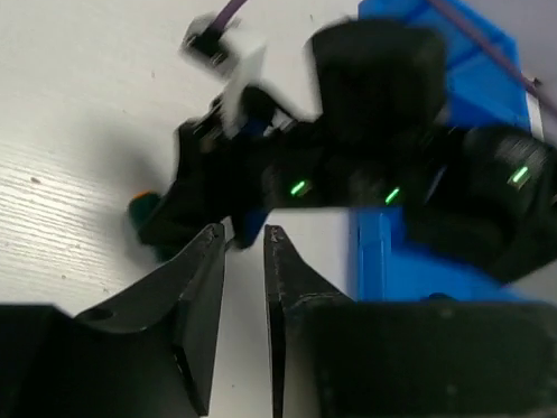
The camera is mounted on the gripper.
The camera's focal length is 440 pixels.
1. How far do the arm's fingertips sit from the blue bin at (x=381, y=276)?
about 34 cm
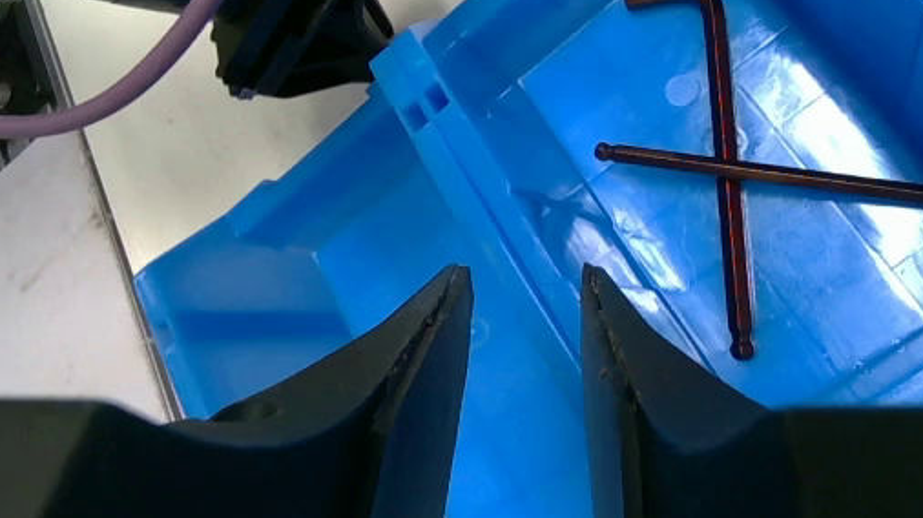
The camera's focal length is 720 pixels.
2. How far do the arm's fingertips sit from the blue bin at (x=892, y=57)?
about 17 cm
